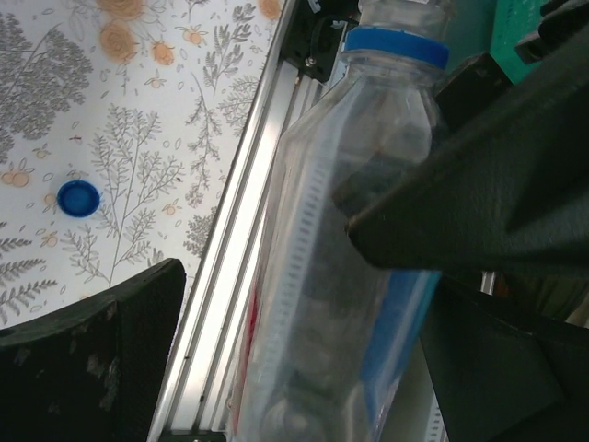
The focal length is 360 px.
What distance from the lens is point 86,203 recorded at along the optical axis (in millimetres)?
299

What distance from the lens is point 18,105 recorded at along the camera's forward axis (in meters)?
0.28

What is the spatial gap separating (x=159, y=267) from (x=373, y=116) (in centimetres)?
9.3

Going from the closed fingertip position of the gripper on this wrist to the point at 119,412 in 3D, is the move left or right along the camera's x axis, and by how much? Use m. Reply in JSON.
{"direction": "left", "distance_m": 0.048}

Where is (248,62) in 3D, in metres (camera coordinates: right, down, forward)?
(-0.046, -0.172, 0.387)

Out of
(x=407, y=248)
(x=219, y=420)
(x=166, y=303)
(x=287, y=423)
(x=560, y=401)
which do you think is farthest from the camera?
(x=219, y=420)

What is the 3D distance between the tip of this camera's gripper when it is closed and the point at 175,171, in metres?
0.24

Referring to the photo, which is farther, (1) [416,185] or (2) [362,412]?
(2) [362,412]

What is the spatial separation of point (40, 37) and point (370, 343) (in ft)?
1.11

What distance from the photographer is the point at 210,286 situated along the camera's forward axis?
36.9cm

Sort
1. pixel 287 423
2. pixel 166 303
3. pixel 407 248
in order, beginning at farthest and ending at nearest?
pixel 166 303, pixel 287 423, pixel 407 248

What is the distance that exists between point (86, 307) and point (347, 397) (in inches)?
3.01

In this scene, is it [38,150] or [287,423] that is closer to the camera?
[287,423]

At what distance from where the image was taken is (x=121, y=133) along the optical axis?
12.49 inches

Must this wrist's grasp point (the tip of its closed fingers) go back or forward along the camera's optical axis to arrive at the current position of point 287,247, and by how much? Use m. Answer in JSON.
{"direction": "back", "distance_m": 0.057}

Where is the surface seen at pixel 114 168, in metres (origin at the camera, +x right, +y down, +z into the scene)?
(-0.155, -0.046, 0.315)

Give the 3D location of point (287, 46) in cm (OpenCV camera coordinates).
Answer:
(-0.4, -19.8, 40.5)

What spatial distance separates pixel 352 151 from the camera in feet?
0.28

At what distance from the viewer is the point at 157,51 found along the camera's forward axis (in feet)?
1.09

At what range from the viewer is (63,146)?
0.29 metres

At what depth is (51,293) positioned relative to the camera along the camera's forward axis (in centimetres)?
29.0

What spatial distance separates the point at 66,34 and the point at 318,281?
32.3cm

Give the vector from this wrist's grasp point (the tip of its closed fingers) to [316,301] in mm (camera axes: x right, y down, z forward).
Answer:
(5, 2, -56)

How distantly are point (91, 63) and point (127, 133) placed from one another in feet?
0.20

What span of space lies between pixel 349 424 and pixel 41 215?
289 mm

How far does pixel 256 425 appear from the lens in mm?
108

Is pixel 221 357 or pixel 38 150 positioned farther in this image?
pixel 221 357
